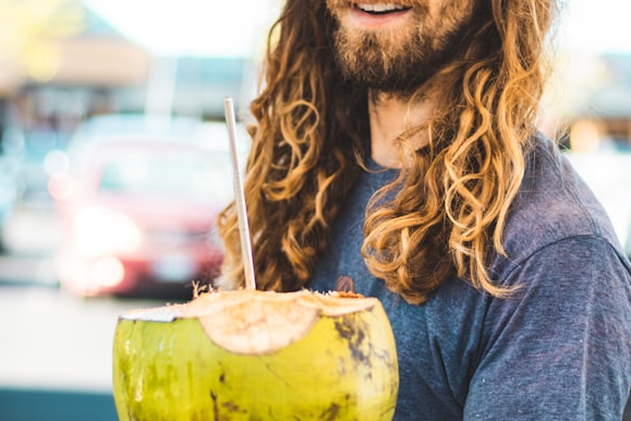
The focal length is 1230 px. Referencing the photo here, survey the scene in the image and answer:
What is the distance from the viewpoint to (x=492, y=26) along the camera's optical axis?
2.30m

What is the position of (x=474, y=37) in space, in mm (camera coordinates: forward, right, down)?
(2297, 296, -322)

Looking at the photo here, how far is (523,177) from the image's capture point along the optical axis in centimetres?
207

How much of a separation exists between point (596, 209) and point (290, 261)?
625mm

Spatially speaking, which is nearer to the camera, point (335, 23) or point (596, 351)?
point (596, 351)

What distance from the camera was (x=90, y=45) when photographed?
150ft

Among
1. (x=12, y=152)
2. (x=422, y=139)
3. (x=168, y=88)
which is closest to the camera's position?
(x=422, y=139)

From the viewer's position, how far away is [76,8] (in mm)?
45645

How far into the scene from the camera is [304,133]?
2529mm

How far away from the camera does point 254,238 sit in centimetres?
249

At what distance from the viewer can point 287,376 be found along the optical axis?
1.54 metres

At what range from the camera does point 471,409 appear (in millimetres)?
1877

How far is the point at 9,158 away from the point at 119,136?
37.2 ft

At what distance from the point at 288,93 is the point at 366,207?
490 mm

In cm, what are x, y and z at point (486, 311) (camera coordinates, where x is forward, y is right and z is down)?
(194, 27, 16)

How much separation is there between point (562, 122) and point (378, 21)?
0.52 m

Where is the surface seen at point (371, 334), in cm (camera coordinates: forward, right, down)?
(164, 7, 16)

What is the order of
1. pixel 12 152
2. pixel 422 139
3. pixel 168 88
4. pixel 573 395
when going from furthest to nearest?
pixel 168 88
pixel 12 152
pixel 422 139
pixel 573 395

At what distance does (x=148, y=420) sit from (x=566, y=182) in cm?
84

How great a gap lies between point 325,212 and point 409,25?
408mm

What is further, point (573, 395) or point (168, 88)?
point (168, 88)

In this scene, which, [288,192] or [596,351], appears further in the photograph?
[288,192]

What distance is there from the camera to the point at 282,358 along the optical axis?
1542mm
